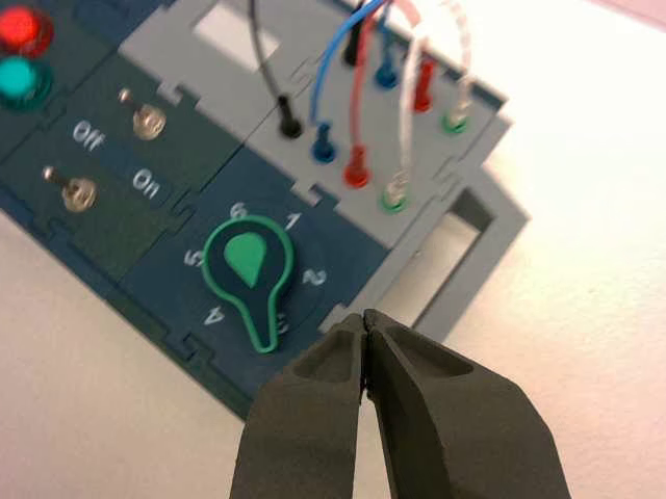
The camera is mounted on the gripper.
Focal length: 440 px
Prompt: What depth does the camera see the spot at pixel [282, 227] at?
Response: 23.0 centimetres, roughly.

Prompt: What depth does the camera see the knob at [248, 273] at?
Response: 20.3 centimetres, roughly.

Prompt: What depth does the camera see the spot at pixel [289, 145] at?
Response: 24.0 centimetres, roughly.

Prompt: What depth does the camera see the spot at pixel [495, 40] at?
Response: 34.9 centimetres, roughly.

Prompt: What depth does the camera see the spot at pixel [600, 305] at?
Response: 30.2 centimetres, roughly.

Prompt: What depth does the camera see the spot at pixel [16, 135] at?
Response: 24.6 centimetres, roughly.

